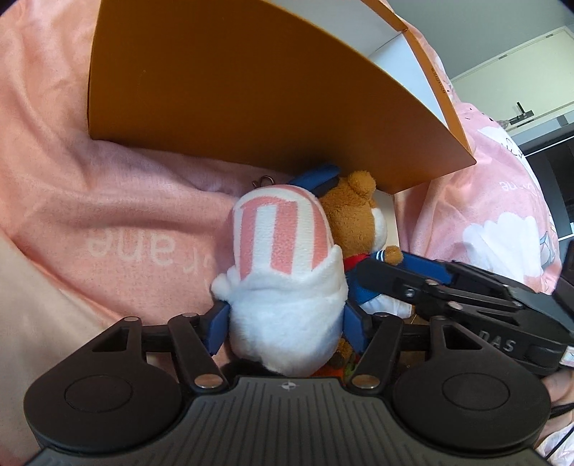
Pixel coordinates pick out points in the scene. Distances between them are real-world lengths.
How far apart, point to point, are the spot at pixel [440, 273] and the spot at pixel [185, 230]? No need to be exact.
approx. 0.18 m
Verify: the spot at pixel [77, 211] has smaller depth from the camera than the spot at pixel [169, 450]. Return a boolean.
false
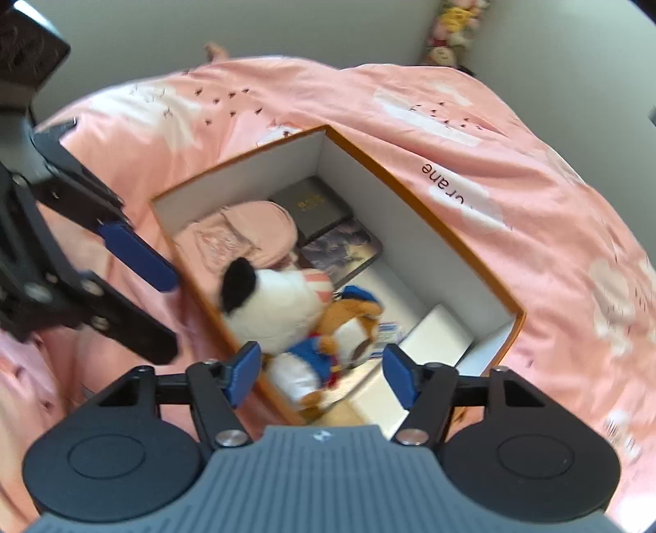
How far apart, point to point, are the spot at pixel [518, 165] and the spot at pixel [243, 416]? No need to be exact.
approx. 0.54 m
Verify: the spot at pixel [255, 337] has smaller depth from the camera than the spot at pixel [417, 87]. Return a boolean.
true
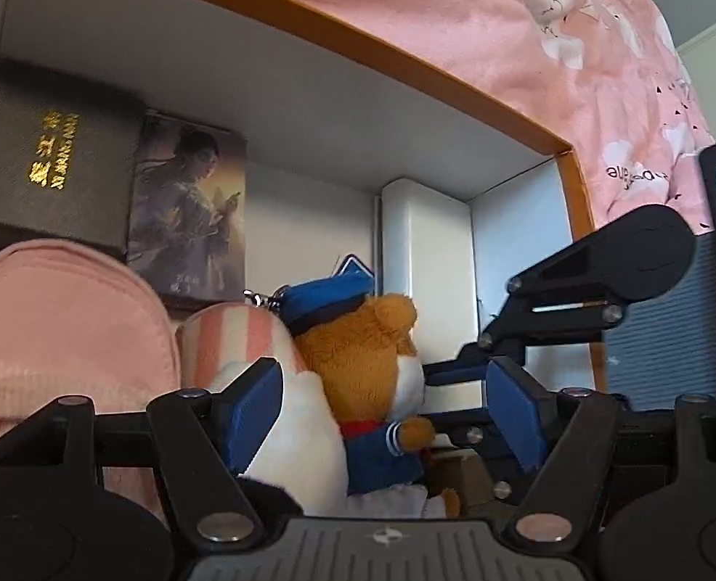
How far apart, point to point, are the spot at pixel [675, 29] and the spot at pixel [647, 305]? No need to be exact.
approx. 2.57 m
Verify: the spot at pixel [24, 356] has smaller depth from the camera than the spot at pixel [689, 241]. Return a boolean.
true
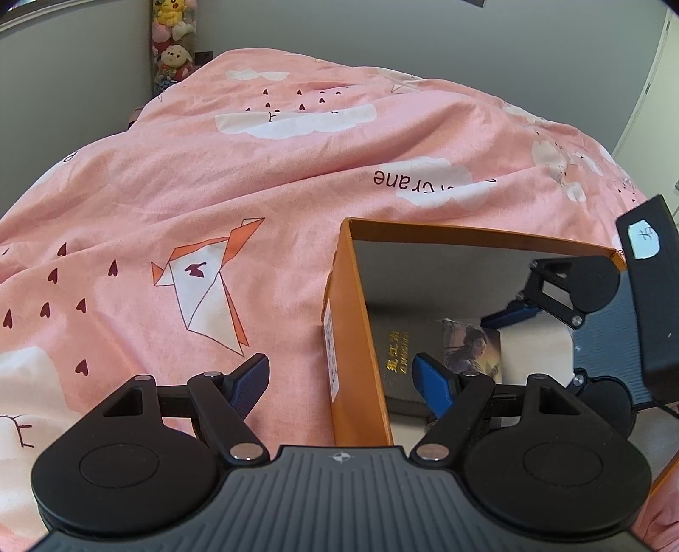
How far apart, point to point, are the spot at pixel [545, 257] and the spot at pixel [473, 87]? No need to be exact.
approx. 1.85 m
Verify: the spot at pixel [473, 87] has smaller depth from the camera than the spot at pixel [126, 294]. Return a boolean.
false
